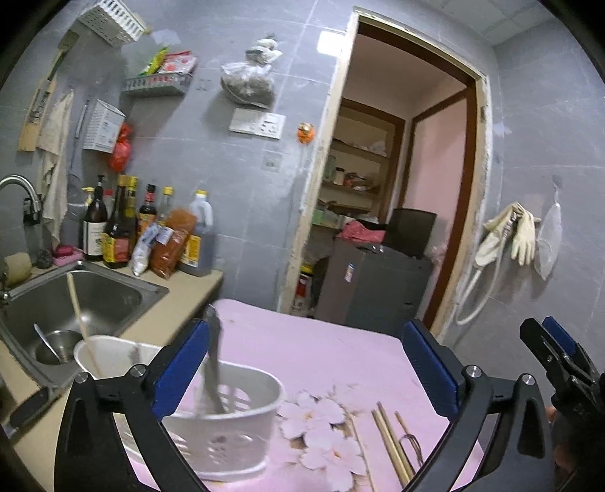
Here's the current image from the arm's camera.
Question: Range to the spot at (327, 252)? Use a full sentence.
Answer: From where the picture was taken, the spot at (327, 252) is about 82.1 inches away.

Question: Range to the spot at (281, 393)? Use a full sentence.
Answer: From where the picture was taken, the spot at (281, 393) is about 6.3 inches away.

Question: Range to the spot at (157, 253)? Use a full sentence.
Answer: From where the picture was taken, the spot at (157, 253) is about 22.3 inches away.

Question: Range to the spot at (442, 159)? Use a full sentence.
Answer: From where the picture was taken, the spot at (442, 159) is about 49.6 inches away.

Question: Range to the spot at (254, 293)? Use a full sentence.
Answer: From where the picture was taken, the spot at (254, 293) is about 30.5 inches away.

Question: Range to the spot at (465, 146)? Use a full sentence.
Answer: From where the picture was taken, the spot at (465, 146) is about 32.7 inches away.

